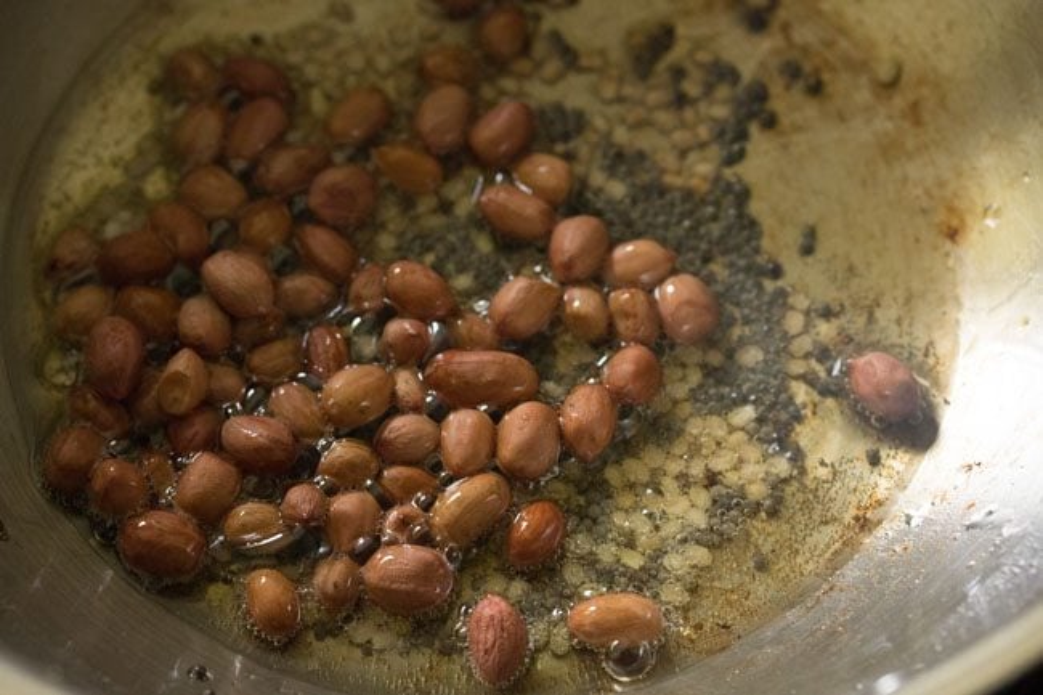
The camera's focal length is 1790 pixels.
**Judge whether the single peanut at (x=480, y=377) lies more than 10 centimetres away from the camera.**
Yes.

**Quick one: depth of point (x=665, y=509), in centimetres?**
It's 26.1 centimetres away.

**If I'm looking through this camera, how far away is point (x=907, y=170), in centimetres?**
About 28.5 centimetres from the camera.

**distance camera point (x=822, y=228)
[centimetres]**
Close to 28.3 centimetres.

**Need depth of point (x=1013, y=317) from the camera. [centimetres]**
Roughly 26.8 centimetres from the viewpoint.

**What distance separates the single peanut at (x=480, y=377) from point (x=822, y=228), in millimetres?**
About 64 millimetres, straight-line.

